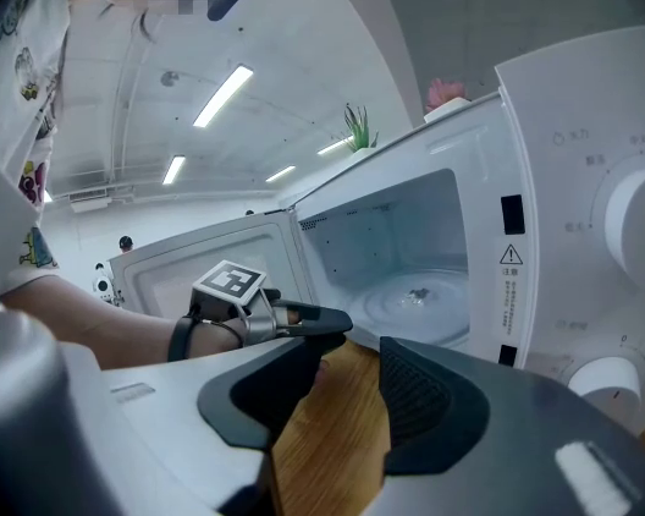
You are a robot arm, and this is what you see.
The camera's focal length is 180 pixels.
- How far is it from the spot at (x=417, y=163) over to the spot at (x=440, y=179)? [inches] Tell me briefly.
- My estimate is 0.8 inches.
- How far is it from the spot at (x=442, y=204) over to the spot at (x=262, y=338)? [inches] Tell me briefly.
- My estimate is 15.8 inches.
- How far is it from the spot at (x=413, y=311) over to the spot at (x=413, y=154)? [inches] Tell me briefly.
- My estimate is 9.1 inches.
